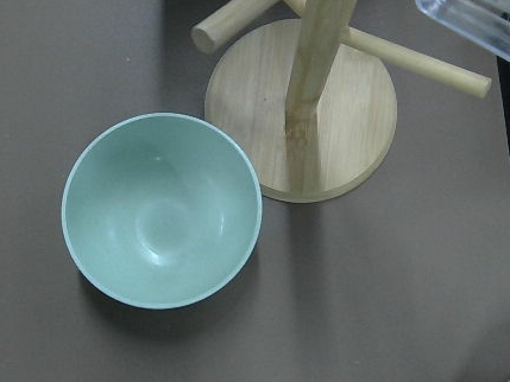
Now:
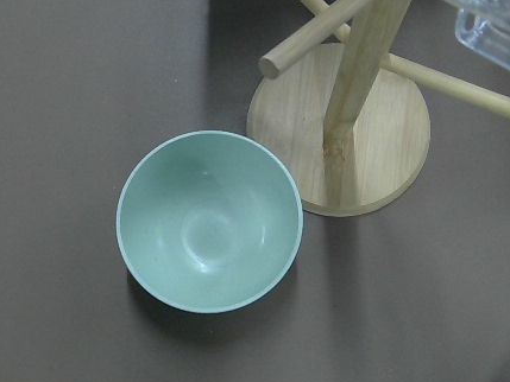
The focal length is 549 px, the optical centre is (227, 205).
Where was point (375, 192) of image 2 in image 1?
[339, 176]
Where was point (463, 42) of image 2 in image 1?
[423, 10]
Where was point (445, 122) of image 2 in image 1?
[412, 102]
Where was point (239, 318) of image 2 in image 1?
[197, 312]
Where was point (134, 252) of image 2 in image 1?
[83, 245]
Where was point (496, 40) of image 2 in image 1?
[461, 9]
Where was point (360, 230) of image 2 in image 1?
[324, 217]
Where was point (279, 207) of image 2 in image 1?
[238, 194]
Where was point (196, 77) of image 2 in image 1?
[150, 56]
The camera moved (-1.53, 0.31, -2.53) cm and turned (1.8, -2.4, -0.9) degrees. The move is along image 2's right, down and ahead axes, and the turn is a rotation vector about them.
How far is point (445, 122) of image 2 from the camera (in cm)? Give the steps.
In image 1: (412, 102)
Lens distortion: small
Corrected for the turn = (412, 102) rotated by (-1.8, 2.4, 0.9) degrees = (438, 121)
Shift in x = 438 - 445 = -7 px, too small to triangulate
Estimated depth ≈ 45.9 cm
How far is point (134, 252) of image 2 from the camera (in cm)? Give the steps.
In image 1: (83, 245)
Lens distortion: small
Corrected for the turn = (83, 245) rotated by (-1.8, 2.4, 0.9) degrees = (106, 260)
Shift in x = 106 - 134 = -28 px
Pixels from centre = 106 - 227 = -121 px
Depth = (focal length × move right - pixels from centre × move ahead) / shift = (549 × (-1.53) - (-121) × (-2.53)) / (-28) = (-839.97 - 306.13) / (-28) = -1146.1 / (-28) = 40.9 cm
